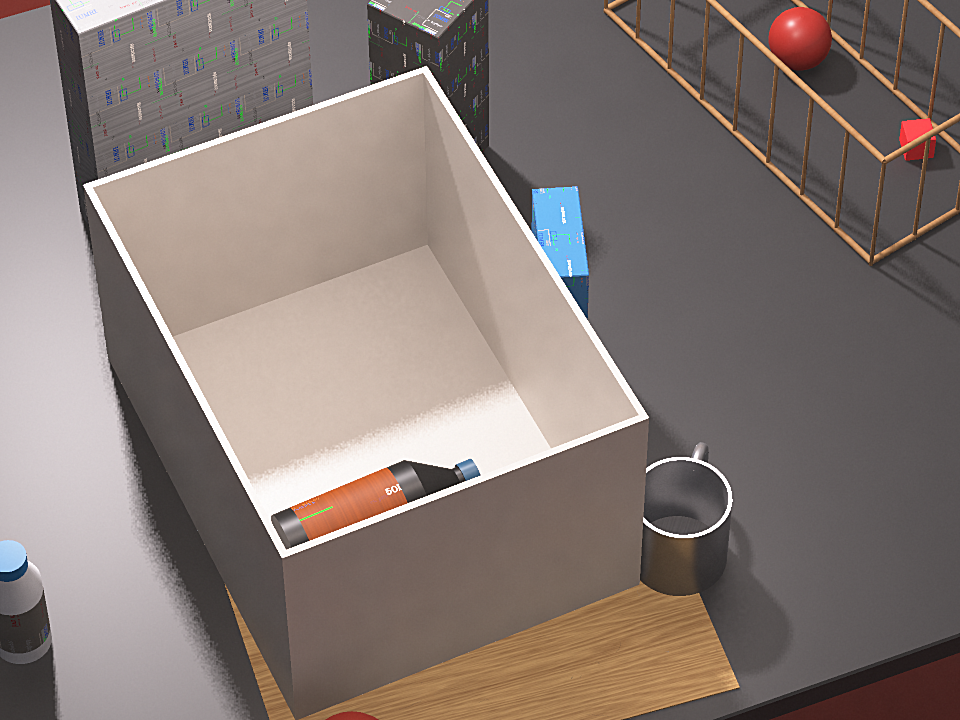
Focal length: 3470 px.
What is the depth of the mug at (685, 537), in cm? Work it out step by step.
True size ≈ 10.9 cm
Edges: (682, 595), (690, 458)
Size in pixels = √((690 - 682)² + (595 - 458)²) = 137 px
Depth = focal length · true size / size in pixels = 3470 · 10.9 / 137 = 276.1 cm
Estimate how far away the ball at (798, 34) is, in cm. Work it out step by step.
True size ≈ 5.5 cm
Edges: (779, 15), (822, 59)
Size in pixels = √((822 - 779)² + (59 - 15)²) = 62 px
Depth = focal length · true size / size in pixels = 3470 · 5.5 / 62 = 307.8 cm
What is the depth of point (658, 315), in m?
2.96
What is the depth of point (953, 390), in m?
2.90
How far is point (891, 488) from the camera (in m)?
2.84
